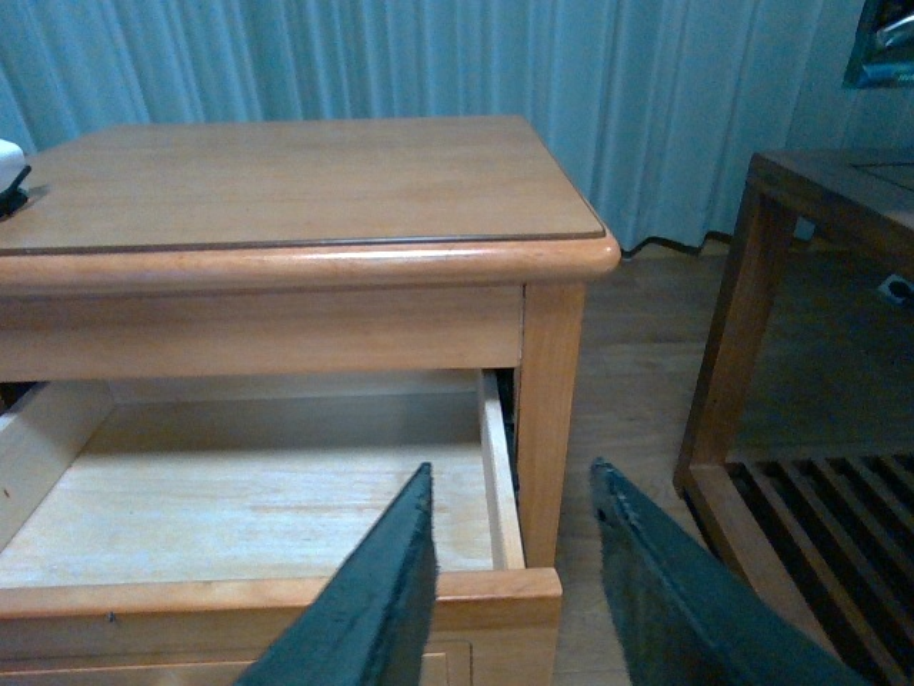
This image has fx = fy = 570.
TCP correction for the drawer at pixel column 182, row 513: 8.3 inches to the left and 9.5 inches down.
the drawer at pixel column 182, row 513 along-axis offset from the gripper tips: 8.7 inches.
